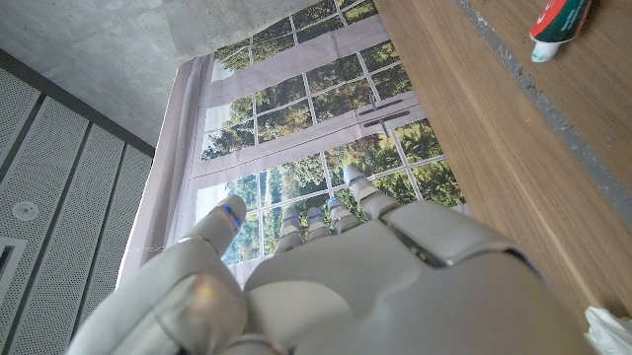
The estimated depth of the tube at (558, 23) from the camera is 0.198 m.
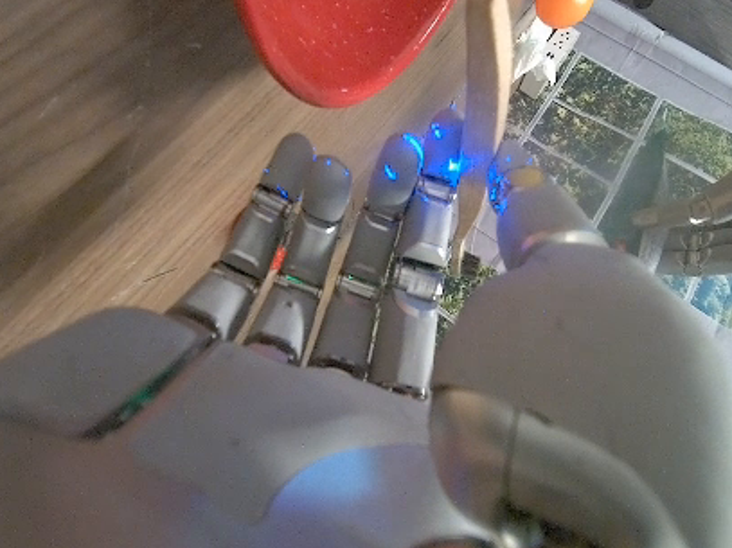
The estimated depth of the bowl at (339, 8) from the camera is 0.184 m.
